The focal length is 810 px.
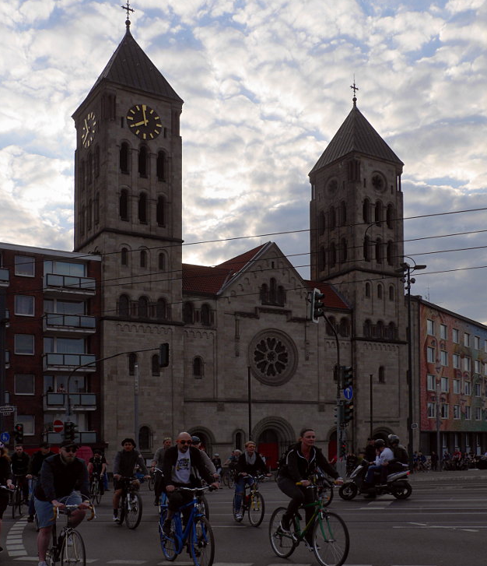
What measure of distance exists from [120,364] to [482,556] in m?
40.5

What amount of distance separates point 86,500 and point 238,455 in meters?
8.65

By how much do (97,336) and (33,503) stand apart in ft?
106

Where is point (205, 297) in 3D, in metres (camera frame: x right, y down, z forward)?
(-2.60, 1.02, 55.87)

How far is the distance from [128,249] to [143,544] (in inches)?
1570

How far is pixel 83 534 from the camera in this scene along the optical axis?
15312 millimetres

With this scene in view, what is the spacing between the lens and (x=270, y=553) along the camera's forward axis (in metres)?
12.0

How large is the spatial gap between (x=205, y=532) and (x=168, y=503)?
3.07ft

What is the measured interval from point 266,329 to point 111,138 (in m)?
17.3

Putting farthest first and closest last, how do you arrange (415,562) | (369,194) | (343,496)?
(369,194) > (343,496) > (415,562)

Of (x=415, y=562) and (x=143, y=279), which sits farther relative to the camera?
(x=143, y=279)

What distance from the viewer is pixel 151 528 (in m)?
16.3

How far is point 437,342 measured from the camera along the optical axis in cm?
7213

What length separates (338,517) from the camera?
395 inches

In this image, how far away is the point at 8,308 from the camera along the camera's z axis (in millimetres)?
46169

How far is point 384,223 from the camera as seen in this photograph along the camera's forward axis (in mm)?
67896

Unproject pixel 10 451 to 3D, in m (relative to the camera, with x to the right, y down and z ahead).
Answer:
(-11.97, 8.67, 41.44)

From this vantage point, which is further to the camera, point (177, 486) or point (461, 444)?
point (461, 444)

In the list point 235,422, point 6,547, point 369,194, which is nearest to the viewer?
point 6,547

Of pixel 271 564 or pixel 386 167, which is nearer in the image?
pixel 271 564

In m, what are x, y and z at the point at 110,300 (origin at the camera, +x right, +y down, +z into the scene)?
(-8.25, 1.11, 50.28)

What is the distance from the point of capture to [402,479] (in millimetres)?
21344

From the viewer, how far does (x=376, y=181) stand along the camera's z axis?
69028 millimetres
